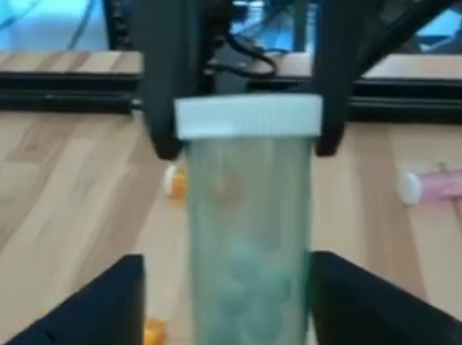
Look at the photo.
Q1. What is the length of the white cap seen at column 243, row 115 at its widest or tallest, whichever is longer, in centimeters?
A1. around 2.5cm

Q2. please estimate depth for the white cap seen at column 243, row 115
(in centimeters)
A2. around 9.0cm

